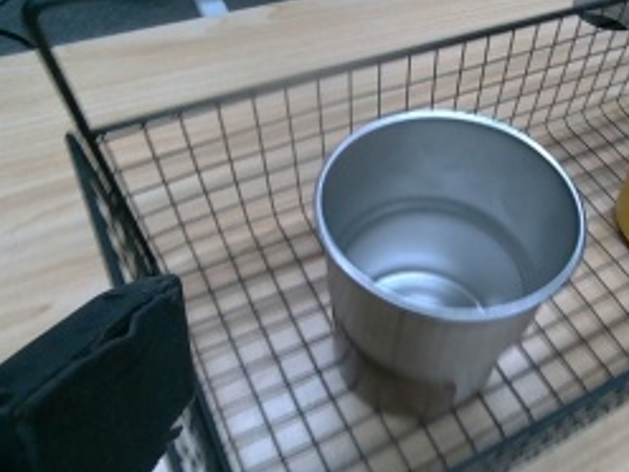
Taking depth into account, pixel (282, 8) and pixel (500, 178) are 239 mm apart.
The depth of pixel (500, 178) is 187 mm.
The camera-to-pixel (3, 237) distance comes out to 266 mm.
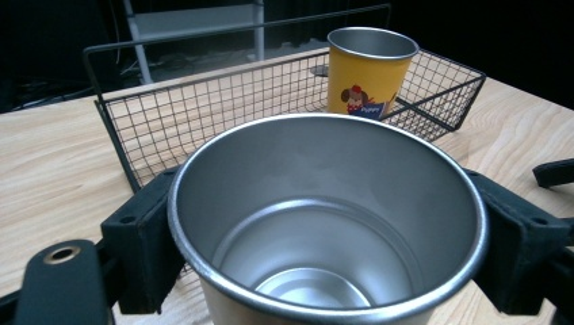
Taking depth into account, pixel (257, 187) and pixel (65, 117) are 364 mm apart.
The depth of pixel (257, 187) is 109 mm.
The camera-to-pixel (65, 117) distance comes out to 356 mm.
